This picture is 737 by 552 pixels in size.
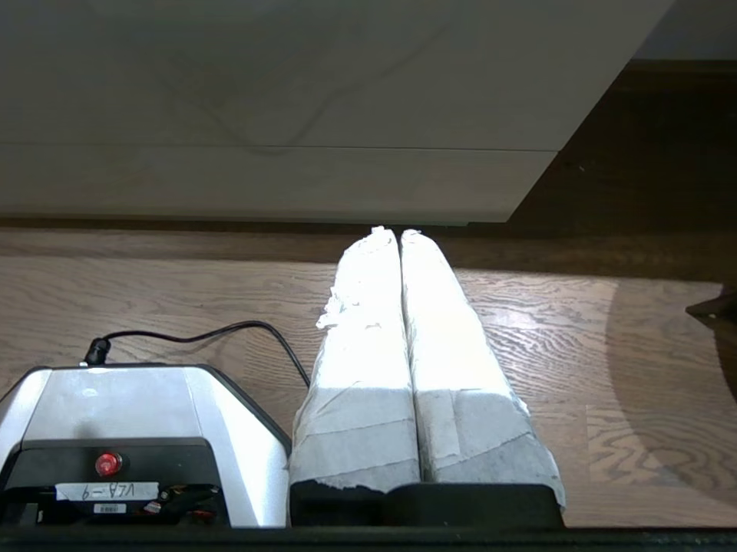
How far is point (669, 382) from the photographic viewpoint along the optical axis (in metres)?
0.91

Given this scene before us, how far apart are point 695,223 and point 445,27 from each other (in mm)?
798

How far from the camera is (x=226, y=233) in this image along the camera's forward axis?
0.96 metres

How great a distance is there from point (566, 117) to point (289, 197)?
17.13 inches

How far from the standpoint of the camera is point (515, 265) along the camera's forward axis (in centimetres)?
95.1

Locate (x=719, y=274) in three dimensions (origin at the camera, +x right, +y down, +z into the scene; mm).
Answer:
(678, -4, 961)

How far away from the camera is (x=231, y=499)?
600mm

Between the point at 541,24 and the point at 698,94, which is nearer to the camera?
the point at 541,24

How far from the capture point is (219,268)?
0.95 m

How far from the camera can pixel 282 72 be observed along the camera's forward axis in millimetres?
509

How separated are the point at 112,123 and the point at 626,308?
912 mm

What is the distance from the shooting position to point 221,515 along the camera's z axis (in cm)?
59.7

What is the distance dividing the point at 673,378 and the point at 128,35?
100.4cm

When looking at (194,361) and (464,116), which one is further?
(194,361)

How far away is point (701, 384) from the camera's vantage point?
0.91m

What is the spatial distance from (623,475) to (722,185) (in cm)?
61.5

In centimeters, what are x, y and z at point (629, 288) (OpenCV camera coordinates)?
(49.5, 2.4, 94.6)

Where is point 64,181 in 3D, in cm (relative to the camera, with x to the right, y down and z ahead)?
(-48.9, -15.2, 76.3)

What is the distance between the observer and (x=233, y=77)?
514 mm

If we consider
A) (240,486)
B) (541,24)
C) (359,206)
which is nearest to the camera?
(541,24)

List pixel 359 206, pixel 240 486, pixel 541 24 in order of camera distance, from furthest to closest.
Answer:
1. pixel 359 206
2. pixel 240 486
3. pixel 541 24

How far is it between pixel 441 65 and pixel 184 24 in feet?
0.82

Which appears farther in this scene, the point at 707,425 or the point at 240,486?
the point at 707,425
